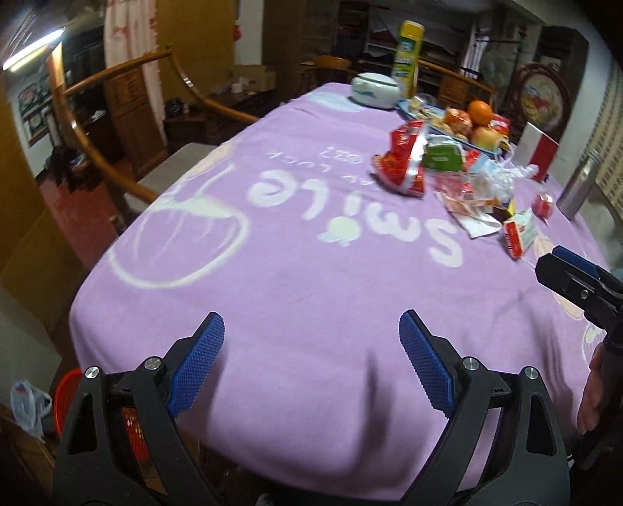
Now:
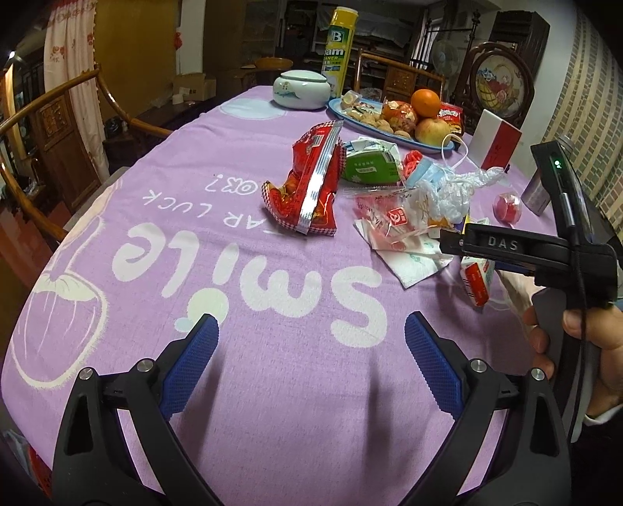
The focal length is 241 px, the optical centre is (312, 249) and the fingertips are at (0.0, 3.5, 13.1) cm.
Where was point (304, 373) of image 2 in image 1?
[416, 275]
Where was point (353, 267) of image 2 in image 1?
[437, 219]
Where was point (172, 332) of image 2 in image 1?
[317, 242]
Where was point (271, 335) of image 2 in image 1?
[392, 249]
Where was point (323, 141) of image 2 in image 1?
[419, 131]
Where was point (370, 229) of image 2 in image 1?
[445, 198]
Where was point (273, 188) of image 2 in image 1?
[382, 160]
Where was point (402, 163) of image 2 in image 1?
[464, 158]
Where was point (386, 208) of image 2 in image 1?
[455, 186]
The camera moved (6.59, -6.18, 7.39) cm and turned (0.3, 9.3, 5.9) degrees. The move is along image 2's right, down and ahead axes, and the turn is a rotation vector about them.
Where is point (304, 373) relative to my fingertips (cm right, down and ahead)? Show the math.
Match in image 1: (416, 275)
Lens distortion: too large to triangulate
Estimated depth ≈ 13.7 cm
Right of the camera ≈ -0.5 cm
Down from the camera ≈ 7.8 cm
Offset = (right, down, depth) − fingertips = (-0.5, 7.8, 13.7) − (0.0, 3.5, 13.1) = (-0.5, 4.3, 0.6) cm
Between the fingers? no
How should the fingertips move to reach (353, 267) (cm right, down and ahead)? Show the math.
Match in image 1: (437, 219)
Lens distortion: too large to triangulate
Estimated depth ≈ 20.0 cm
Right of the camera = (x − centre x) × depth / focal length = (353 − 312) × 20.0 / 241 = 3.4 cm
Down from the camera = (y − centre y) × depth / focal length = (267 − 249) × 20.0 / 241 = 1.5 cm
Offset = (right, down, depth) − fingertips = (3.4, 1.5, 20.0) − (0.0, 3.5, 13.1) = (3.4, -2.0, 6.9) cm
Between the fingers? no
